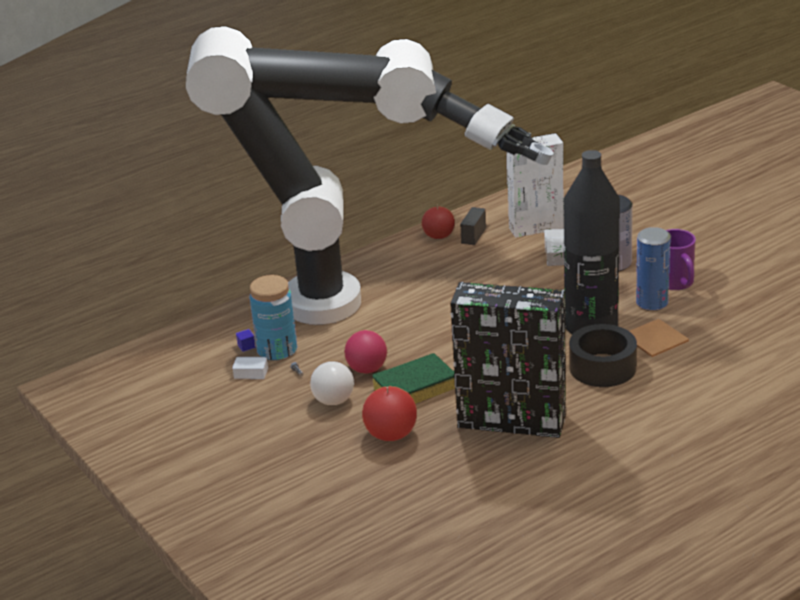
<question>Depth to the box at pixel (x=536, y=191), please.</question>
<answer>Roughly 8.9 ft.</answer>
<question>distance from camera to the ball at pixel (x=365, y=351)?</question>
<answer>It's about 7.8 ft away.</answer>
<question>Which is closer: the point at (x=101, y=510), the tile at pixel (x=657, y=337)?</question>
<answer>The tile at pixel (x=657, y=337) is nearer the lens.</answer>
<question>how far away is the block at pixel (x=473, y=226) from the camera in this shot</question>
<answer>The camera is 8.9 ft from the block at pixel (x=473, y=226).</answer>
<question>Is the point at (x=518, y=258) in excess of 4 ft from the lens? Return a boolean.</question>
<answer>True</answer>
<question>What's the 3D distance the point at (x=471, y=120) to the tile at pixel (x=657, y=337)?</question>
<answer>It's about 1.5 ft.</answer>
